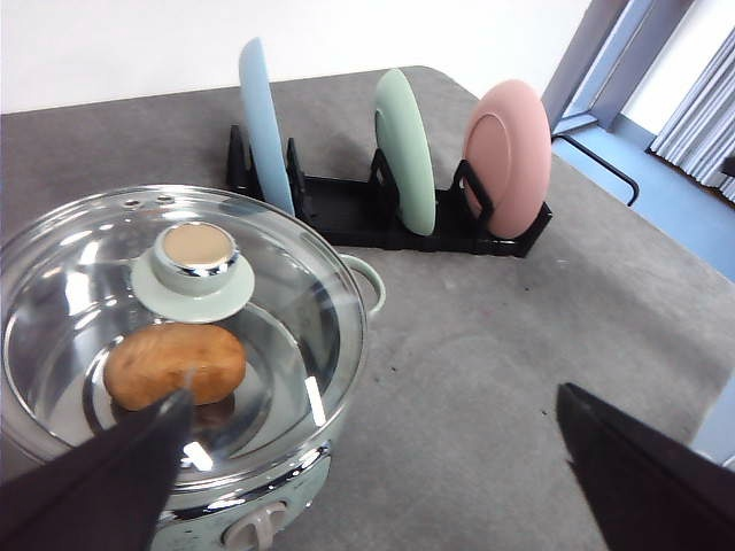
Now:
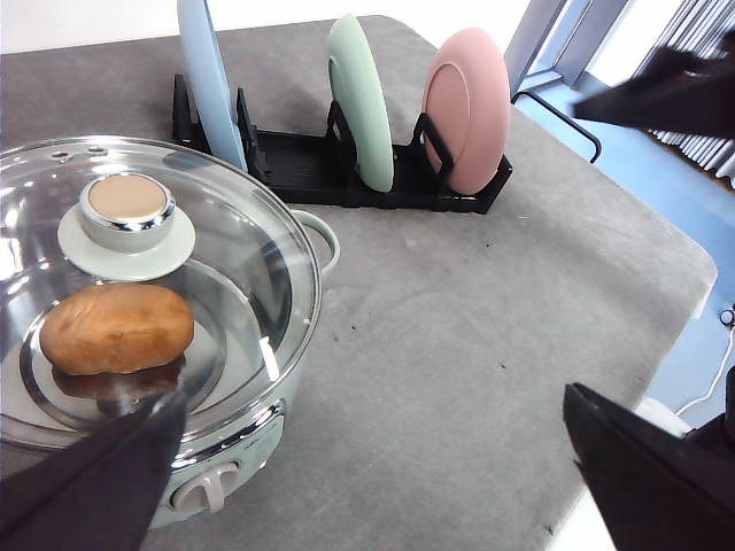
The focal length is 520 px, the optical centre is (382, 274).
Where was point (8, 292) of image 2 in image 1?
[75, 327]
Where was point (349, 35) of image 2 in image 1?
[396, 89]
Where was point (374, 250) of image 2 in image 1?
[414, 292]
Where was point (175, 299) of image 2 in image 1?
[229, 339]
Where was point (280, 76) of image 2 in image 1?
[326, 124]
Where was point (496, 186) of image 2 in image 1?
[536, 231]
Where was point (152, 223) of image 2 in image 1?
[217, 269]
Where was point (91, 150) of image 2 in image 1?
[160, 199]
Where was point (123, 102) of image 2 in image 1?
[181, 150]
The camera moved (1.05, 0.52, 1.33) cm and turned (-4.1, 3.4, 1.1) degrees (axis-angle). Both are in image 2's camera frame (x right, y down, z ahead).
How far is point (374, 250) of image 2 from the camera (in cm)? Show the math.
In image 1: (414, 292)
Lens distortion: small
Corrected for the turn = (414, 292) rotated by (4.1, -3.4, -1.1) degrees = (383, 254)
Disparity in x = 383 − 374 = 9 px, too small to triangulate
Estimated depth ≈ 61.4 cm
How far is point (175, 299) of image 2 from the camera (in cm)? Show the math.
In image 1: (229, 339)
Lens distortion: small
Corrected for the turn = (229, 339) rotated by (4.1, -3.4, -1.1) degrees = (197, 306)
Disparity in x = 197 − 175 = 22 px
Pixels from centre = 197 − 382 = -185 px
Depth = (focal length × move right − pixels from centre × move ahead) ÷ disparity = (520 × 1.05 − (-185) × 1.33) ÷ 22 = (546 − (-246.05)) ÷ 22 = 792.05 ÷ 22 = 36.0 cm
